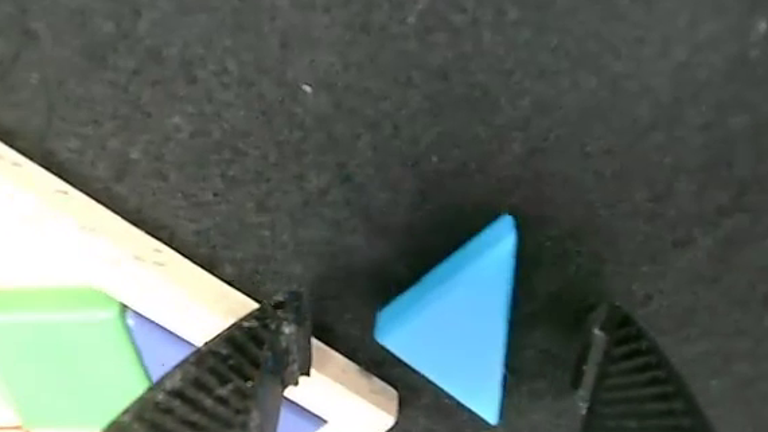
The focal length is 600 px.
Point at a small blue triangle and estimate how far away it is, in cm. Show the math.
Pixel: (443, 327)
Edges: (382, 308), (508, 320)
Apparent size = √((508 - 382)² + (320 - 308)²) = 127 px
Actual size ≈ 2.5 cm
Depth = focal length × actual size / apparent size = 600 × 2.5 / 127 = 11.8 cm
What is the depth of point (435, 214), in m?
0.113
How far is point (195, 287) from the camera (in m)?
0.121
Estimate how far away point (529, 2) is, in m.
0.092
